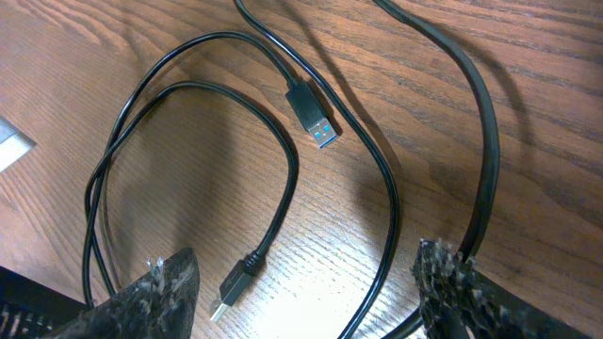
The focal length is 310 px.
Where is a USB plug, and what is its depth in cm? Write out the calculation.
Position in the image: (308, 109)
Endpoints: (300, 121), (322, 107)
Size in pixels = √((322 - 300)² + (121 - 107)²) = 26 px
Actual size ≈ 1.5 cm
Distance from the camera = focal length × actual size / size in pixels = 310 × 1.5 / 26 = 17.9 cm
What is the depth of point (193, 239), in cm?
19.9
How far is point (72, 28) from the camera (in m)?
0.309
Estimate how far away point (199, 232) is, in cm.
19.8
